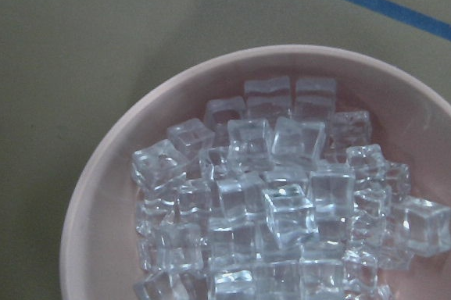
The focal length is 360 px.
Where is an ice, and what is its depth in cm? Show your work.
Position in the image: (422, 219)
Opposite edges: (421, 198), (421, 255)
Span in the image = 255 - 198 = 57 px
Real span ≈ 3.2 cm
Depth = focal length · real span / span in the image = 360 · 3.2 / 57 = 20.2 cm
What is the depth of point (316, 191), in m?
0.19
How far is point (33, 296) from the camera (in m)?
0.26
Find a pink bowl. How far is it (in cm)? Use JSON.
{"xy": [416, 126], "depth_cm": 17.6}
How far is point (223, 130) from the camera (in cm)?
19.9
